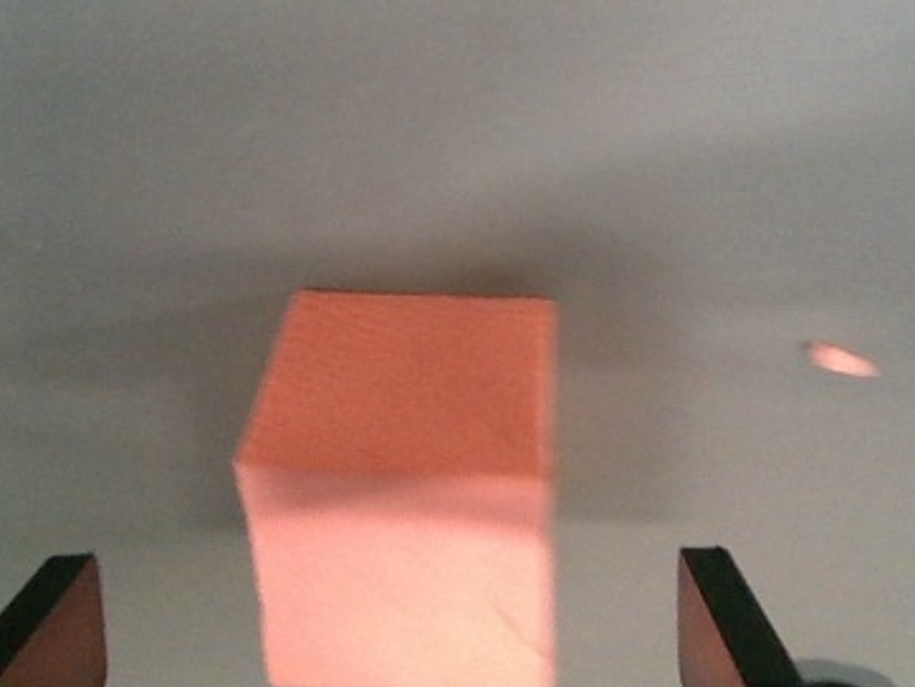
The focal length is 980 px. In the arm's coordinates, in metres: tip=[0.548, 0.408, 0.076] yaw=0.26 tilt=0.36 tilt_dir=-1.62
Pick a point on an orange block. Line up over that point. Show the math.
Orange block: pixel (395, 443)
Where the gripper would land: (408, 484)
Error right in the image ≈ -0.004 m
Error up in the image ≈ 0.003 m
Image right, in the arm's axes = (cos(yaw), sin(yaw)) = (cos(0.26), sin(0.26)) = (0.966, 0.257)
Image up, in the arm's axes = (-sin(yaw), cos(yaw)) = (-0.257, 0.966)
Move = error right × image right + error up × image up = -0.004 × (0.966, 0.257) + 0.003 × (-0.257, 0.966) = (-0.005, 0.002) m
New position = tip + move = (0.548, 0.408) + (-0.005, 0.002) = (0.543, 0.410) m
Distance to move = √((-0.005)² + 0.002²) = 0.005 m
Lined up before moving (within 0.02 m)? 0.005 < 0.02, so yes
